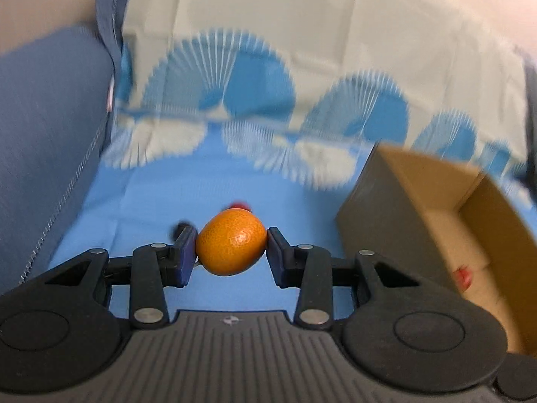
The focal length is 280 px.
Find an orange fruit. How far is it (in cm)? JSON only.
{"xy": [231, 243], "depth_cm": 13.0}
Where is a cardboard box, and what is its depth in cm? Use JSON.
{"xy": [454, 229], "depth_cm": 38.1}
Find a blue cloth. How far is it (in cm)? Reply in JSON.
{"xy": [18, 126], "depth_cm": 20.0}
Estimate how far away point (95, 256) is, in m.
0.086
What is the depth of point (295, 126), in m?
0.535
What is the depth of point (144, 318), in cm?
5.9
